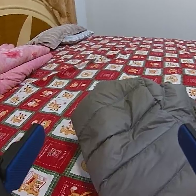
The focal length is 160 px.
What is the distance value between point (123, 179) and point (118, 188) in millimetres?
16

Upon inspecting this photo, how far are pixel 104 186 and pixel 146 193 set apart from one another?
6.6cm

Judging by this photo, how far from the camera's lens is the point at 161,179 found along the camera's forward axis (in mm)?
182

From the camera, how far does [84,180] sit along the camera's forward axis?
0.895 feet

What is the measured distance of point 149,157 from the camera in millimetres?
220

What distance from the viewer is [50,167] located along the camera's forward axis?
0.30m

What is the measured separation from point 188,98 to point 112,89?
178 mm

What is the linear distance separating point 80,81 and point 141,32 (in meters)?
1.84

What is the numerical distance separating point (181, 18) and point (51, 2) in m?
1.70

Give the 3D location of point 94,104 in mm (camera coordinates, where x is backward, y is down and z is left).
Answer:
(-321, 13, 6)

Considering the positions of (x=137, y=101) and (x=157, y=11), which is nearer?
(x=137, y=101)

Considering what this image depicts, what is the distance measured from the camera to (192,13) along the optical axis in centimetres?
170.4

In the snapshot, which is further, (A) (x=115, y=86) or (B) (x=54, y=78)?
(B) (x=54, y=78)

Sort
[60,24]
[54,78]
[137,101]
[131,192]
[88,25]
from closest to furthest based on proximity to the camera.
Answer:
[131,192] < [137,101] < [54,78] < [60,24] < [88,25]

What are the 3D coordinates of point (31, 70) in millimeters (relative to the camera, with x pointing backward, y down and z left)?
(-755, -132, 337)

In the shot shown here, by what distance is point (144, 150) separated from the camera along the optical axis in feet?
0.77

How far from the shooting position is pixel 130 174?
207 mm

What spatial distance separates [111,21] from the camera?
2175 millimetres

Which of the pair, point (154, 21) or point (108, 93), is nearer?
point (108, 93)

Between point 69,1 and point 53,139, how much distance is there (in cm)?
178.8

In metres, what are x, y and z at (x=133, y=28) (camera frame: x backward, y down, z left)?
(-2.122, -0.991, -0.499)

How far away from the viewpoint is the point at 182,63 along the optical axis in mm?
728

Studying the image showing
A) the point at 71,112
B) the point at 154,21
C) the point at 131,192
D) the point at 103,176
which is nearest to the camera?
the point at 131,192
